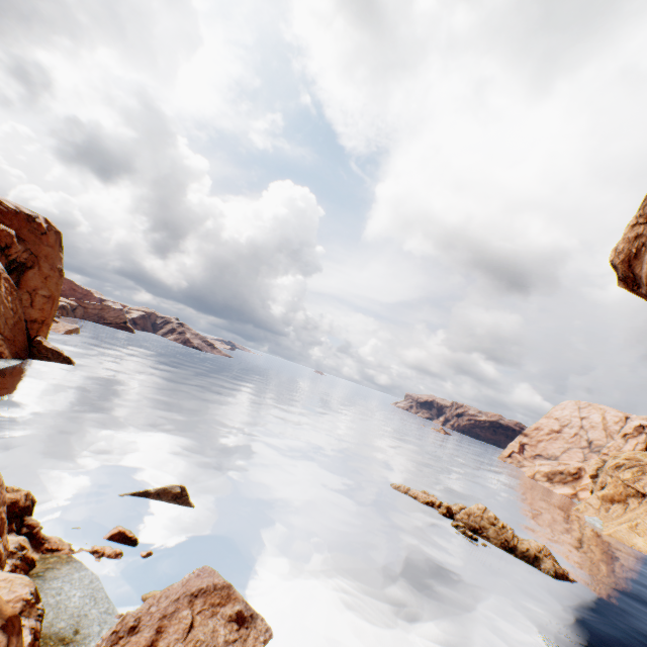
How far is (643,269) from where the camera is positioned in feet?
65.0

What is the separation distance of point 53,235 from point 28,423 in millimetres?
41696

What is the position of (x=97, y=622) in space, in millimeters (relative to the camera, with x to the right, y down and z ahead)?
(-7912, 10461, 11328)

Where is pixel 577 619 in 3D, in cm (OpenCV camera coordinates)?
(1782, 2072, 2267)

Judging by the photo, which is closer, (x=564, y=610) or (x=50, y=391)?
(x=564, y=610)

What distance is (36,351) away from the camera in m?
42.3

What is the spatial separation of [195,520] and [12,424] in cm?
1622

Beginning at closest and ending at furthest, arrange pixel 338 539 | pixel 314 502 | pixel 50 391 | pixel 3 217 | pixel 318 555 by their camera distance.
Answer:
pixel 318 555 → pixel 338 539 → pixel 314 502 → pixel 50 391 → pixel 3 217

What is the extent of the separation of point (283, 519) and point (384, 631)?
9.39 m

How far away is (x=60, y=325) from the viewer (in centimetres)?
7206

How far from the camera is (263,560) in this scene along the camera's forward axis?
1775 centimetres

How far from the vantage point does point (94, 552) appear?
47.2 feet

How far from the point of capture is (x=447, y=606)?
1925 centimetres

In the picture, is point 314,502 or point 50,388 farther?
point 50,388

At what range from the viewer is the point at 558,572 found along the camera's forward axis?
28516 mm

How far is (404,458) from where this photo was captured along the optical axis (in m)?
58.0

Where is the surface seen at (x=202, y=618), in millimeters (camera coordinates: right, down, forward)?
(-4178, 10191, 11188)

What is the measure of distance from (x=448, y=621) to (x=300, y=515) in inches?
432

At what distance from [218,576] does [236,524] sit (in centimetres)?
859

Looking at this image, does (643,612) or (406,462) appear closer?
(643,612)

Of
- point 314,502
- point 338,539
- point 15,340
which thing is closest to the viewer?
point 338,539

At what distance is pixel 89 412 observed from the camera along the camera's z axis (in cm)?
3042

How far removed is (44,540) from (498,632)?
78.1ft
